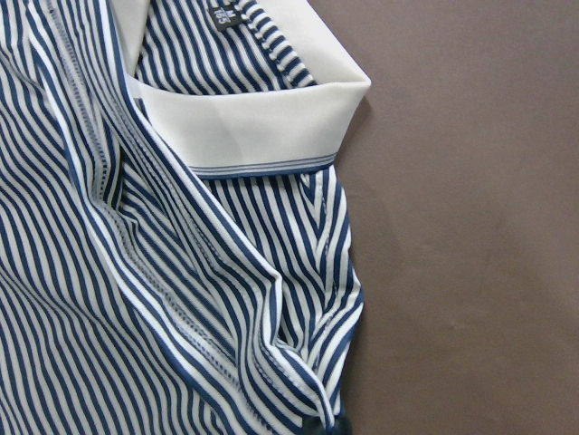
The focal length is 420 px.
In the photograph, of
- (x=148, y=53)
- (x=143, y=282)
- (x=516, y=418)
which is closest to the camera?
(x=516, y=418)

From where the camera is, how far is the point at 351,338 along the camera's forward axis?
0.181 metres

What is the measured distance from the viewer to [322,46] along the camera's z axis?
194mm

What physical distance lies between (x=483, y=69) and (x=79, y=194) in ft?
0.650

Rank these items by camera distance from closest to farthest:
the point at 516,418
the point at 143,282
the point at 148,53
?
the point at 516,418 < the point at 143,282 < the point at 148,53

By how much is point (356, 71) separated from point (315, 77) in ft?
0.063

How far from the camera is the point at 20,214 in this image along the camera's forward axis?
225 millimetres

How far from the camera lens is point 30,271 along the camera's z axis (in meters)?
0.215

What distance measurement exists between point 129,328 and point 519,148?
0.644 feet

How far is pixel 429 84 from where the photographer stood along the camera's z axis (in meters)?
0.192

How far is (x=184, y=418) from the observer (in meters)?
0.194

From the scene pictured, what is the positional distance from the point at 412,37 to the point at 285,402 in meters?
0.172

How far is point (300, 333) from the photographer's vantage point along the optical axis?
18.6 cm

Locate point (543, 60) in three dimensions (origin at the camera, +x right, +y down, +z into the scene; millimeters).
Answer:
(111, -68, 183)

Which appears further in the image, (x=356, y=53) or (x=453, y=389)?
(x=356, y=53)

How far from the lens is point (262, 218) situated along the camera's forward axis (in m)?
0.197

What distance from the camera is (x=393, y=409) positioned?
181 millimetres

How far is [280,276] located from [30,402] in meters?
0.147

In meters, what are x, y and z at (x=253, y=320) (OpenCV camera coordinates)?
(-0.016, 0.046, 0.183)

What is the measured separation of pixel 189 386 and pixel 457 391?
0.118 meters

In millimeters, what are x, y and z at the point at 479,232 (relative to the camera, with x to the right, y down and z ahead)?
(82, 7, 181)

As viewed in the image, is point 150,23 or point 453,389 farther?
point 150,23
